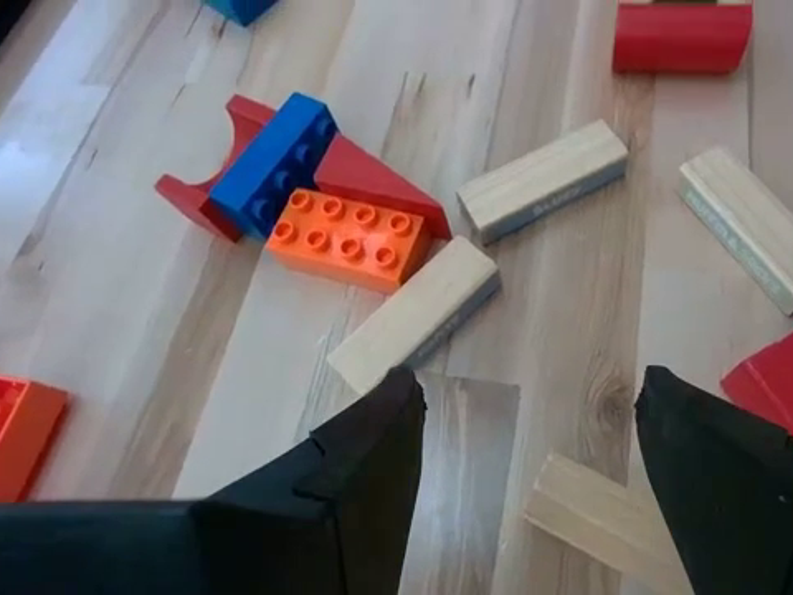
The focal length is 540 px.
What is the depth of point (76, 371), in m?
0.24
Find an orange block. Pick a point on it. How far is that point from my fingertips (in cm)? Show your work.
Where the fingertips would meet: pixel (528, 396), depth ≈ 11.0 cm
Orange block: pixel (354, 242), depth ≈ 22.6 cm
Forward = object depth - fingertip depth = 22.6 - 11.0 = 11.6 cm
Right of the fingertips ≈ -6.3 cm
Down from the fingertips ≈ -4.5 cm
Distance = sqrt(forward^2 + right^2 + down^2) = sqrt(11.6^2 + (-6.3)^2 + (-4.5)^2) = 13.9 cm
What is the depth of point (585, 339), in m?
0.22
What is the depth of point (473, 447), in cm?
20.8
